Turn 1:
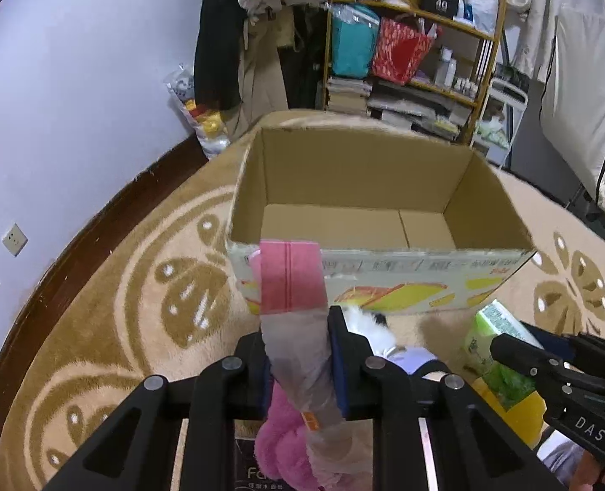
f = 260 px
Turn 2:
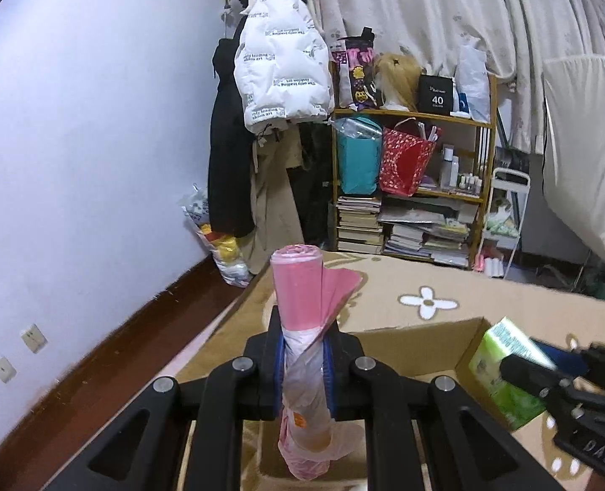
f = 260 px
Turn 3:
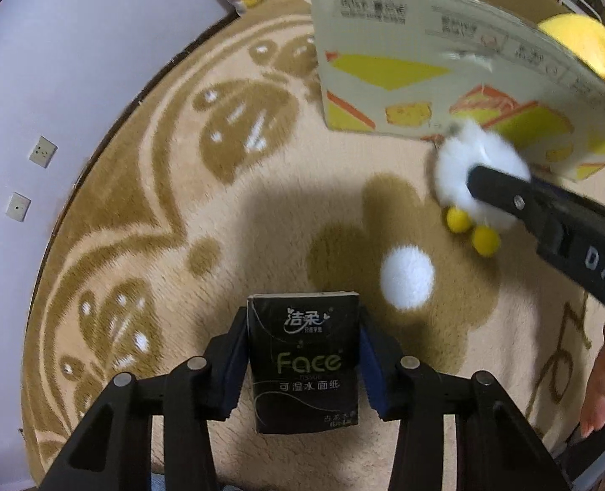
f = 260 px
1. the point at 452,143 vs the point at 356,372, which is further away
The point at 452,143
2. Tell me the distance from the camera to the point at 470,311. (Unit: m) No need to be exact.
0.12 m
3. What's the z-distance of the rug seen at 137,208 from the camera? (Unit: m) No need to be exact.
0.18 m
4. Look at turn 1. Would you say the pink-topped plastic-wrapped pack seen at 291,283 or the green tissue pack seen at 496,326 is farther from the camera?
The green tissue pack
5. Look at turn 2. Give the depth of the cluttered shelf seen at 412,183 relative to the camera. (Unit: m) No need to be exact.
0.94 m
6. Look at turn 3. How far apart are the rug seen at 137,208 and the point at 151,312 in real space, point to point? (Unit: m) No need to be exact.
0.09 m
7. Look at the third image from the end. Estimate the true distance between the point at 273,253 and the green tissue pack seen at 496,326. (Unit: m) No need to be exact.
0.15 m
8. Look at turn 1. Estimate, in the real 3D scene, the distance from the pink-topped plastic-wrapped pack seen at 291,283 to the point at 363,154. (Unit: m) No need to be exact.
0.20 m
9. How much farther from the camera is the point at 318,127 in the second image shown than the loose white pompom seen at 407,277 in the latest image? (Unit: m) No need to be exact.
0.99 m
